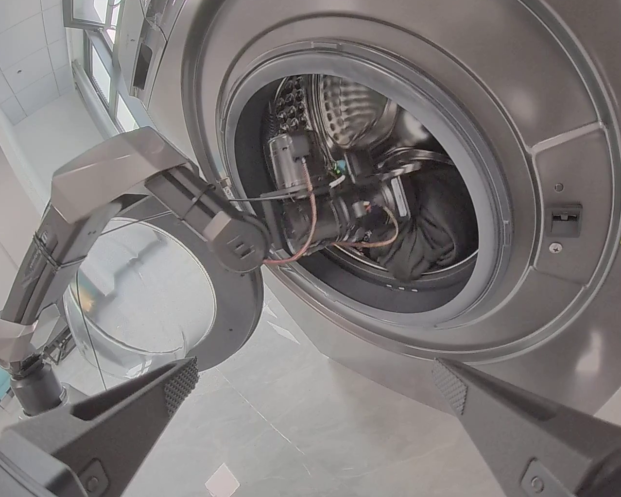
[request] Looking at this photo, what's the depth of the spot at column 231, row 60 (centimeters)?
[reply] 18.4 cm
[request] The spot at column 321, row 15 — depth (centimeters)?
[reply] 11.6 cm
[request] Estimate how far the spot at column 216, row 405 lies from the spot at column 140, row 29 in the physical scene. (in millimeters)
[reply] 901 mm
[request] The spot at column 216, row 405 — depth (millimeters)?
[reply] 694 mm
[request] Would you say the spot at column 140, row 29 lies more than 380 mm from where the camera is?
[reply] nope
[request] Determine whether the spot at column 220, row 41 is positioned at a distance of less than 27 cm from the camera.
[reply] yep
